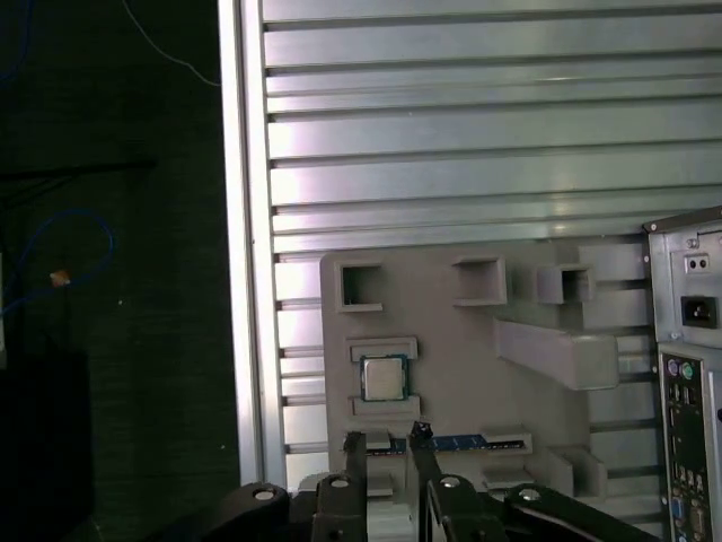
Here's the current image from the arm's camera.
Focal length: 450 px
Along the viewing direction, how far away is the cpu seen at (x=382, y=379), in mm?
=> 356mm
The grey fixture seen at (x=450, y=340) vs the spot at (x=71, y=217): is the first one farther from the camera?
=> Nope
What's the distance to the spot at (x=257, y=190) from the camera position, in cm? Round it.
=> 38cm
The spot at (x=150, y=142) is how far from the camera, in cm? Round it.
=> 123cm
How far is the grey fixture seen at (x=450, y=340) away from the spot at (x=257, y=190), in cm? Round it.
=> 21cm
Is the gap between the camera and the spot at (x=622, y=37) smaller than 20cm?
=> Nope
